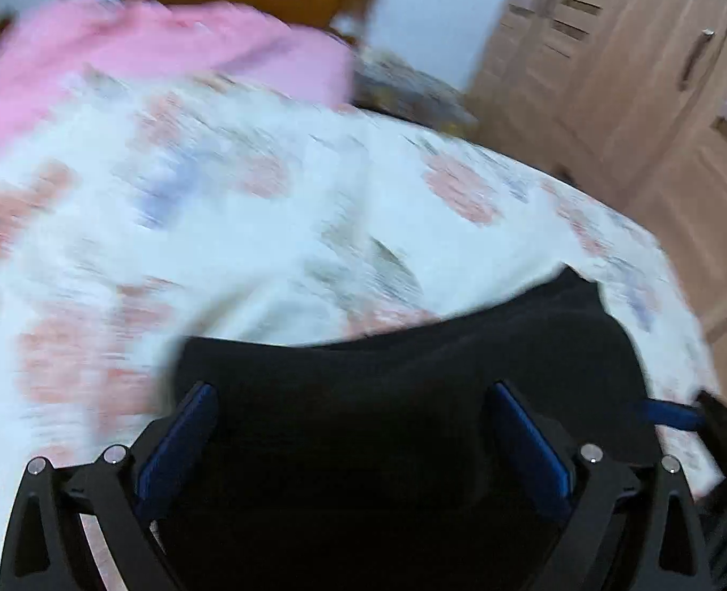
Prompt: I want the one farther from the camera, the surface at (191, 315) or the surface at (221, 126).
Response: the surface at (221, 126)

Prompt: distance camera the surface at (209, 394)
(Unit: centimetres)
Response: 9 centimetres

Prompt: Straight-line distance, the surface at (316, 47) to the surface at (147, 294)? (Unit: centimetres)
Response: 113 centimetres

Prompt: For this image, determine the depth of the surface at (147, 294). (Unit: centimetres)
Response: 17 centimetres

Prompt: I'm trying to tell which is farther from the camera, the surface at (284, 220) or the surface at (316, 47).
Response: the surface at (316, 47)

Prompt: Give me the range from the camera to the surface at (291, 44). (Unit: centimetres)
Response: 87 centimetres

